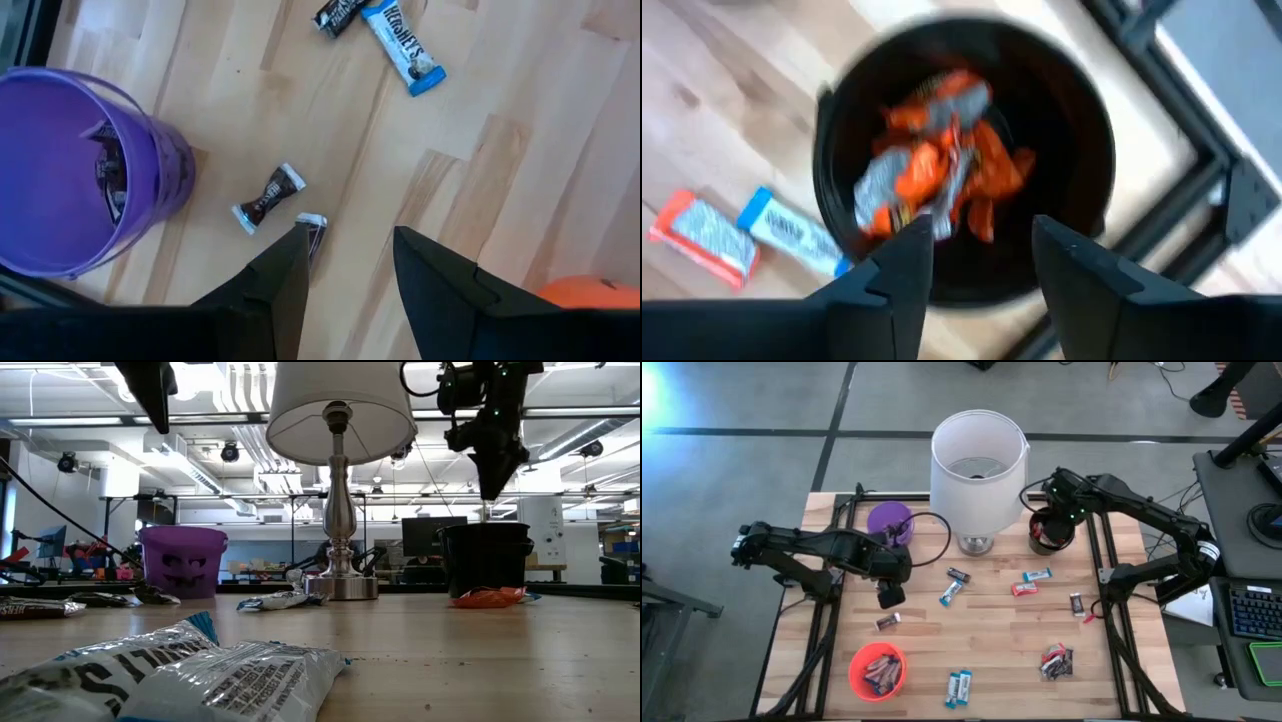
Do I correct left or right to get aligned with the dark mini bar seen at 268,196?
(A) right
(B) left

B

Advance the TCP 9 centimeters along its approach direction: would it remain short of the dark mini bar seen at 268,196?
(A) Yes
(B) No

A

